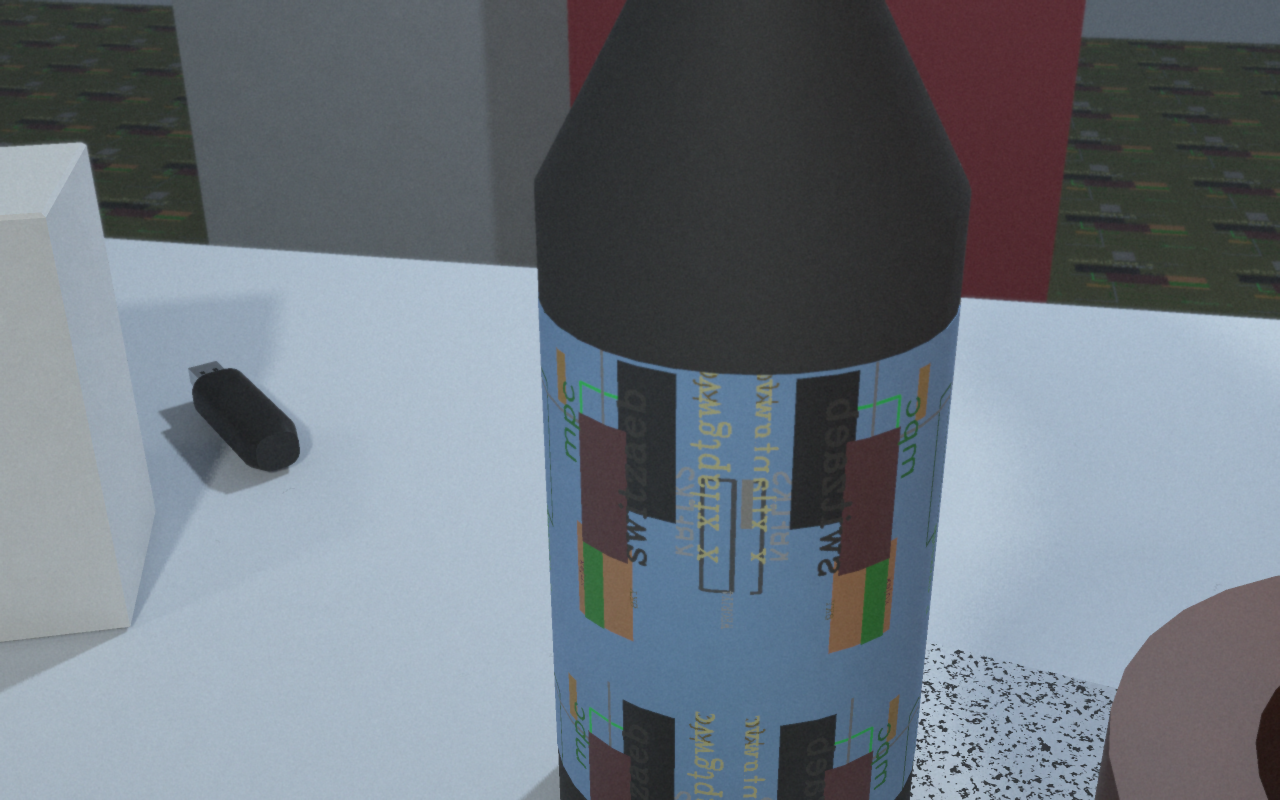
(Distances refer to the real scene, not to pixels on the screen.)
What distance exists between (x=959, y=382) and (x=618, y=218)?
23.8 centimetres

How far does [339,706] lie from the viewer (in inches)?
10.52

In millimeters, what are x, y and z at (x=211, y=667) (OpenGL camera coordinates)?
(-85, -53, -278)

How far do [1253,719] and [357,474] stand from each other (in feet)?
0.73

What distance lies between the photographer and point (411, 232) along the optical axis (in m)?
2.35

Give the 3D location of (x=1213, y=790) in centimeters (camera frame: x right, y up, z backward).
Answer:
(7.2, -4.9, -17.5)

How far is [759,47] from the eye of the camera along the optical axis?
16.8 cm

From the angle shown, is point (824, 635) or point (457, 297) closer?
point (824, 635)

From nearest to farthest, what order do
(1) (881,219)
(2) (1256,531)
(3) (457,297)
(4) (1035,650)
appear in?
(1) (881,219) < (4) (1035,650) < (2) (1256,531) < (3) (457,297)

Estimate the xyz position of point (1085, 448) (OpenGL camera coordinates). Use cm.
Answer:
(11.4, -1.2, -35.7)

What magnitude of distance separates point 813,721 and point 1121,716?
0.04 metres

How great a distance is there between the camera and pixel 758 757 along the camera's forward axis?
20.2cm

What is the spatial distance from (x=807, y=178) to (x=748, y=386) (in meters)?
0.03

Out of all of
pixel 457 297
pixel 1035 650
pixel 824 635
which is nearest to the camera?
pixel 824 635

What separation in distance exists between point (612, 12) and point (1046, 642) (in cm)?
160.3

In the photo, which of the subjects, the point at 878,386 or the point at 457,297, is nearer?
the point at 878,386

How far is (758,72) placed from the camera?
168mm

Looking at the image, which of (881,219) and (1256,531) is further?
(1256,531)

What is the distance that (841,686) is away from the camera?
0.20 m

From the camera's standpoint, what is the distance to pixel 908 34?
1.72 meters

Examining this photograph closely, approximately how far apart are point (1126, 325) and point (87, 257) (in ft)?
0.98

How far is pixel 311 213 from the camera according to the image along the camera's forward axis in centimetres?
236.9

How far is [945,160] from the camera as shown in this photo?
0.597 ft
